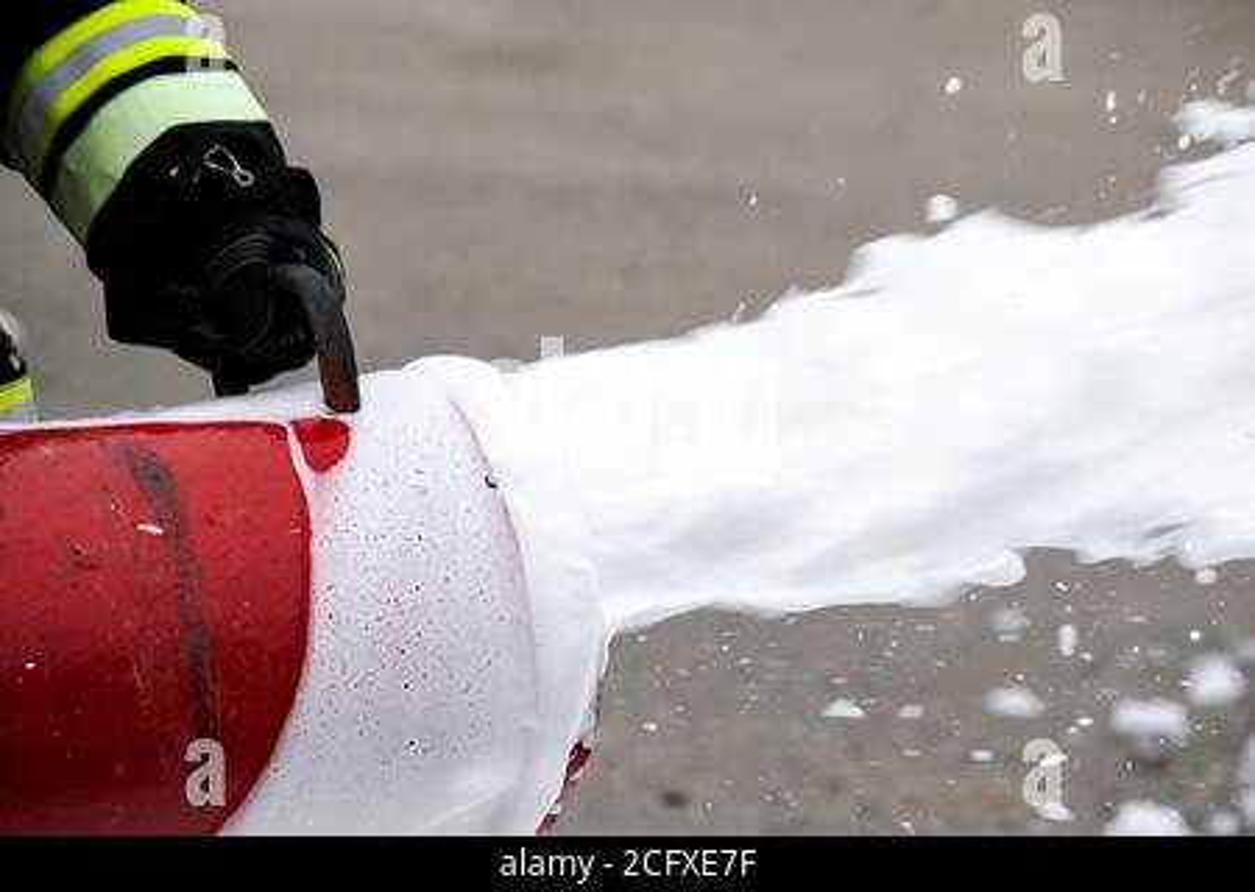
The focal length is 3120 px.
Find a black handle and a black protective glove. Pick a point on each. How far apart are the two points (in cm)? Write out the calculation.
Black handle: at (322, 333), depth ≈ 173.8 cm
Black protective glove: at (213, 252), depth ≈ 186.8 cm
Gap across the image ≈ 9.4 cm
Depth gap = 186.8 - 173.8 = 13.0 cm
Total distance = sqrt(gap across the image^2 + depth gap^2) = sqrt(9.4^2 + 13.0^2) = 16.0 cm
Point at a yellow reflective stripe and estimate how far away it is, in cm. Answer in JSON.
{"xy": [140, 132], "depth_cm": 192.4}
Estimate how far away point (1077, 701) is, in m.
2.538
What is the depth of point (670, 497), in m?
1.974
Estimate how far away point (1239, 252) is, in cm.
231.3
